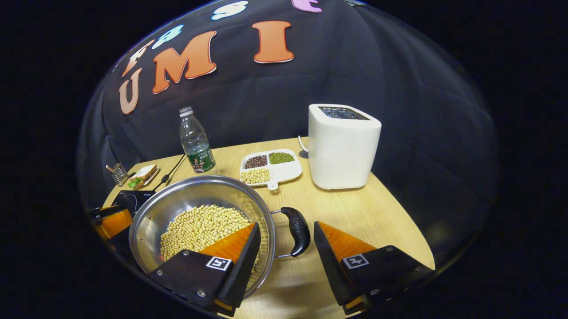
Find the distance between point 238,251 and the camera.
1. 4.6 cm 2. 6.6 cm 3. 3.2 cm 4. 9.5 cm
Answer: 4.
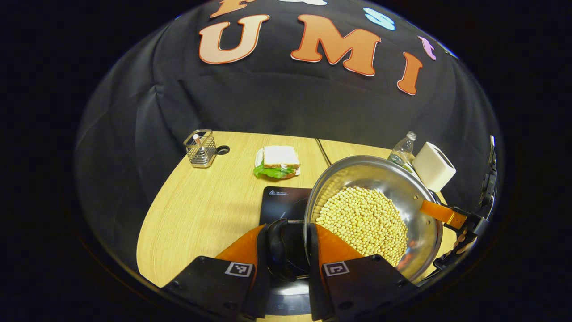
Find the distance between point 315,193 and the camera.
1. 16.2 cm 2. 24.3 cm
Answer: 1.
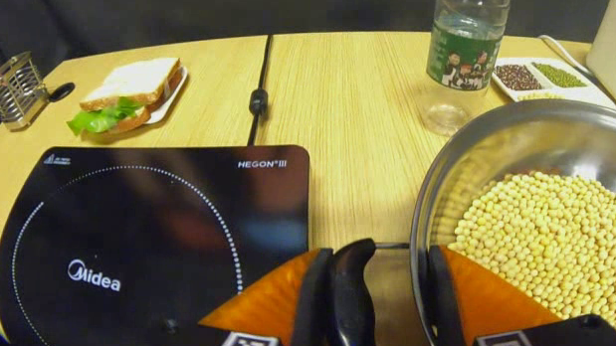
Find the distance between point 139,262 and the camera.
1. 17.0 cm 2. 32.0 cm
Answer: 1.
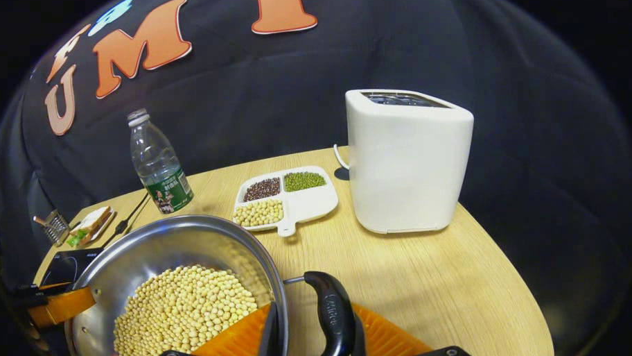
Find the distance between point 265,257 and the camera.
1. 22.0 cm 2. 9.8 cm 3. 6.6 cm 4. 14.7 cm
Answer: 4.
